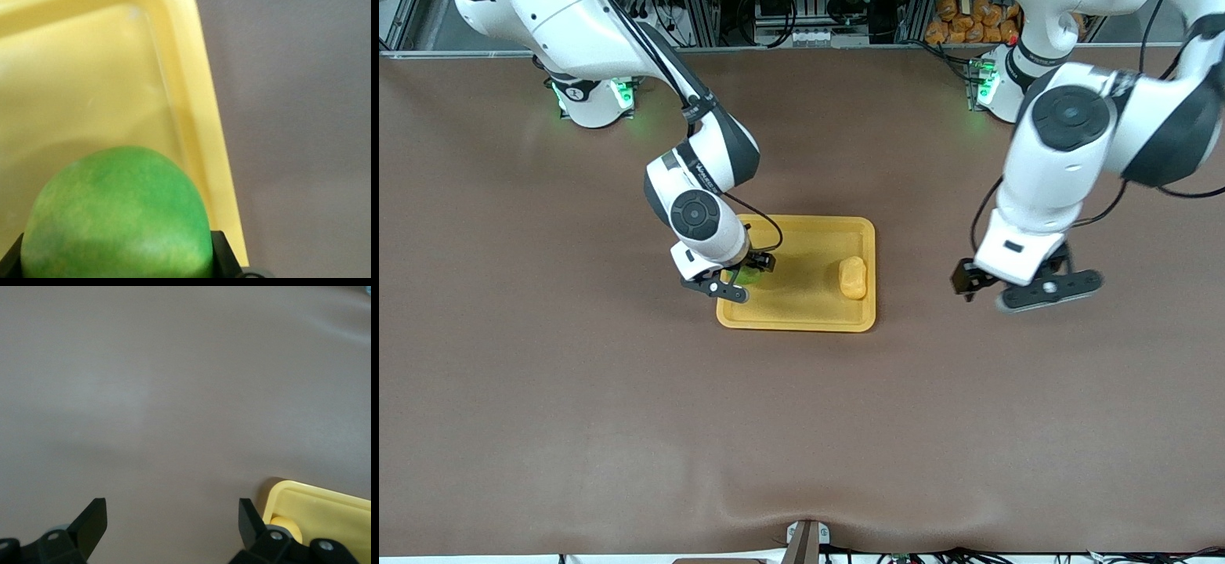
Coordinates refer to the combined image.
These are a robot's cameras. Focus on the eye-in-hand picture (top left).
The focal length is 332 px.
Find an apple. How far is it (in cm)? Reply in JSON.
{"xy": [117, 235], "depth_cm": 11.1}
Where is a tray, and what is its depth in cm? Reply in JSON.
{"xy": [199, 103], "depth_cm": 17.4}
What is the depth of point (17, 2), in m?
0.160
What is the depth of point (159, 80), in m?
0.196
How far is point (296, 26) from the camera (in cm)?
19.3
